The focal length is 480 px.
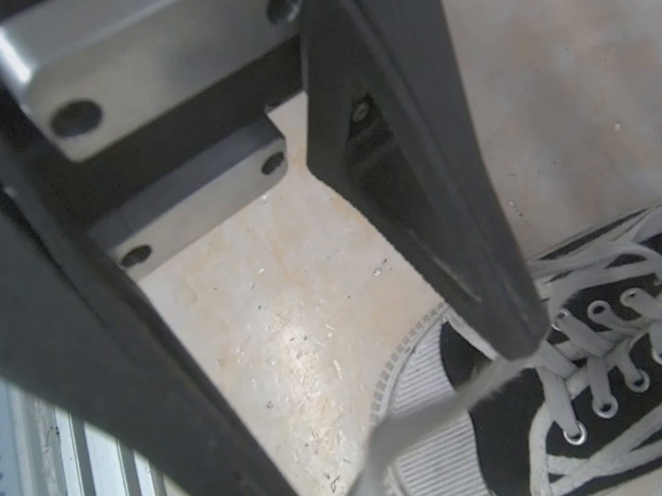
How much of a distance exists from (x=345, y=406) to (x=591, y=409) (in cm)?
12.4

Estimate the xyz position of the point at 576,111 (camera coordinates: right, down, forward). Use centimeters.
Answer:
(12.9, -6.6, 23.7)

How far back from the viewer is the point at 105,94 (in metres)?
0.071

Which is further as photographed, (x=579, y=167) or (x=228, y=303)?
(x=228, y=303)

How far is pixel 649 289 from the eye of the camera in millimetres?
155

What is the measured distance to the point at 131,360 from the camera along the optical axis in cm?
6.7

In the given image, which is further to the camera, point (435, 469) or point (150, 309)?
point (435, 469)

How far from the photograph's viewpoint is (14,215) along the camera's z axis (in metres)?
0.066

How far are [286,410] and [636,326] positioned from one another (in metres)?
0.178

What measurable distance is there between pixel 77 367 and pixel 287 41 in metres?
0.061

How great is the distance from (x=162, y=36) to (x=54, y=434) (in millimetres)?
311

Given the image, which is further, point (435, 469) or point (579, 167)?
point (579, 167)

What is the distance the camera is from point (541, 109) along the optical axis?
245 mm

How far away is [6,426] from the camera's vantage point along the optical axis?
1.084 feet

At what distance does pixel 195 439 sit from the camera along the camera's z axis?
2.74 inches

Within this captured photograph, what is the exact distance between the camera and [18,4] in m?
0.070

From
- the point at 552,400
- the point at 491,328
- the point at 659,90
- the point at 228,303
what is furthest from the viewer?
the point at 228,303

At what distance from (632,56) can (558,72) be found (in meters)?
0.036

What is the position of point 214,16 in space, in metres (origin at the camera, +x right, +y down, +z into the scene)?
(-0.017, -0.032, 0.075)

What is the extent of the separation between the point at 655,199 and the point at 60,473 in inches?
14.08

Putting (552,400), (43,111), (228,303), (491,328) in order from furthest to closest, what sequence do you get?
(228,303) > (552,400) > (491,328) > (43,111)

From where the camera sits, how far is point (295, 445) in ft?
0.847

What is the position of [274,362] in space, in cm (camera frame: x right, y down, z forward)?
(-2.9, 5.9, 27.3)
